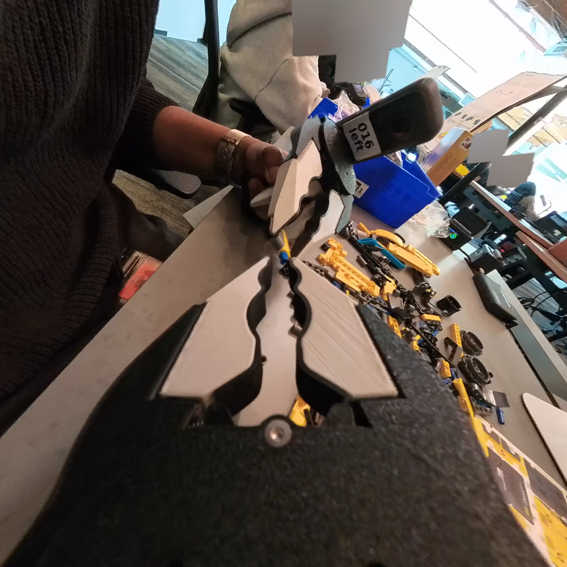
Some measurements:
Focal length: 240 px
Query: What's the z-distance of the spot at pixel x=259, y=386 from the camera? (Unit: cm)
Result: 7.5 centimetres
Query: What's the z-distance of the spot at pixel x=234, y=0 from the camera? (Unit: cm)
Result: 341.5 centimetres
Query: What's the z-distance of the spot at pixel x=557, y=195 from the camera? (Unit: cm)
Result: 378.7 centimetres
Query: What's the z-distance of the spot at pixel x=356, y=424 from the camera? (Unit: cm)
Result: 6.2 centimetres
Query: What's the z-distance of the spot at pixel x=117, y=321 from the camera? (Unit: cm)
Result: 15.6 centimetres
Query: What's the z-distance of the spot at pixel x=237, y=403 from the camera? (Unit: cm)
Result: 6.9 centimetres
